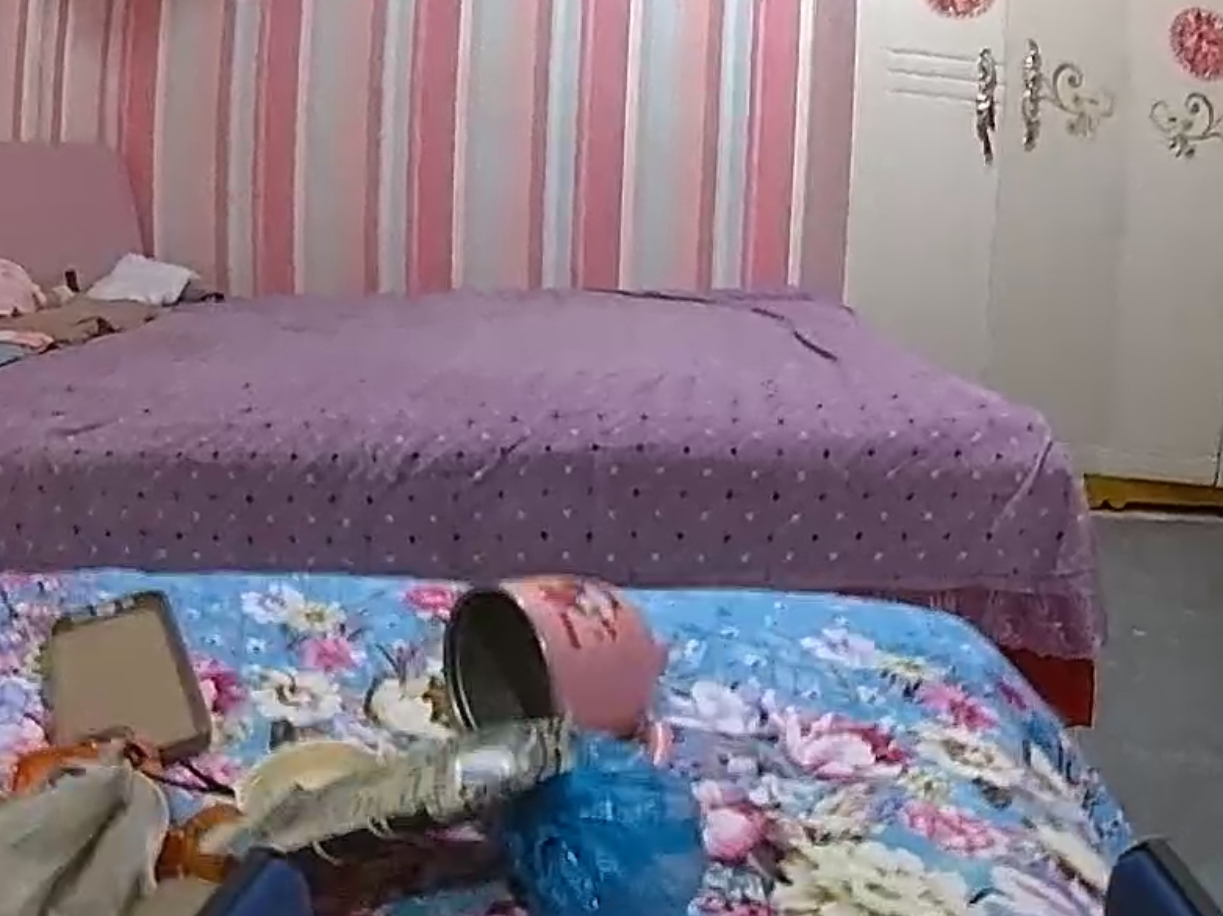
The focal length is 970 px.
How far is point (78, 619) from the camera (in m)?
0.447
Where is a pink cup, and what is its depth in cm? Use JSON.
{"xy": [573, 651], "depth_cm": 36.2}
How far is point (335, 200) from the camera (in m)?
2.747
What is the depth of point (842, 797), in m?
0.365
